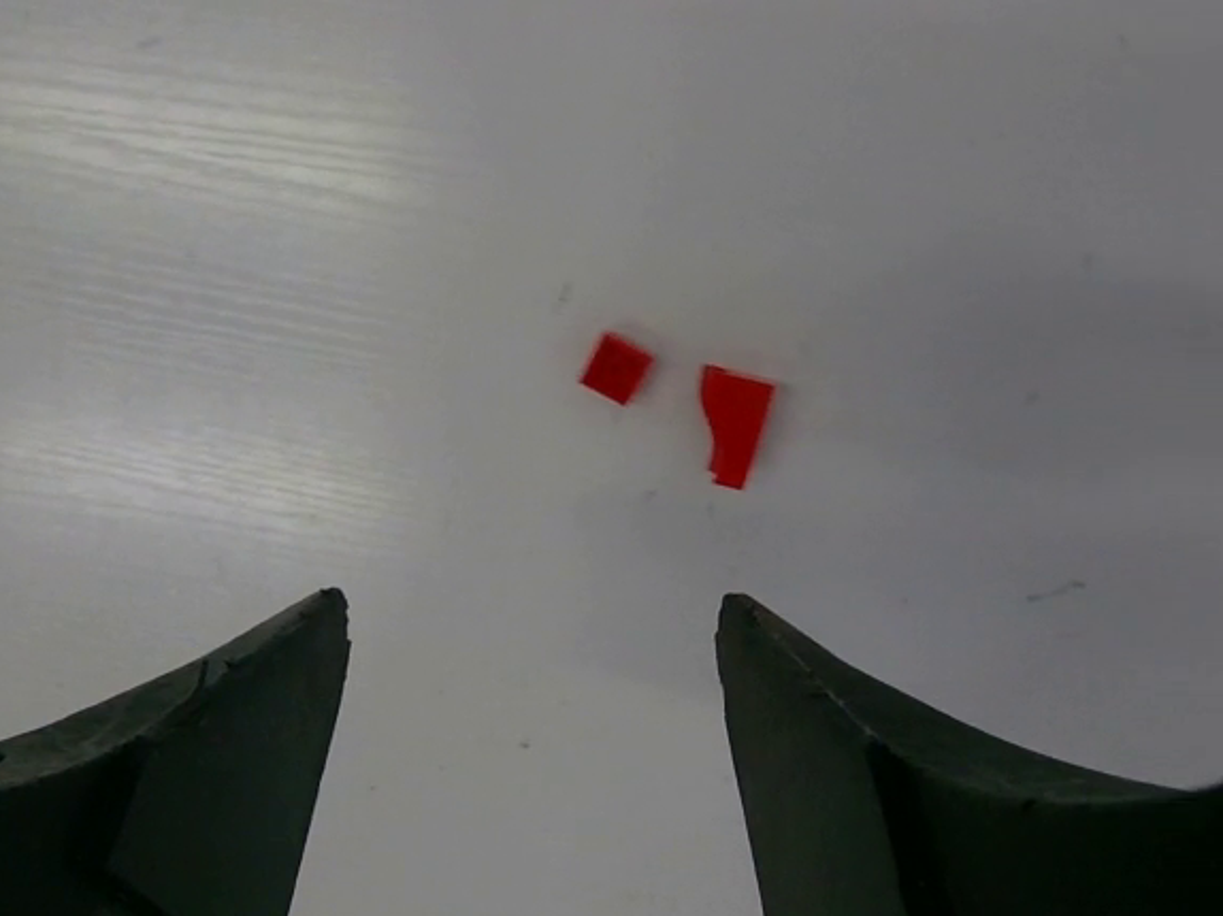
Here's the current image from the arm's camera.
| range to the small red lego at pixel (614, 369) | 24 cm |
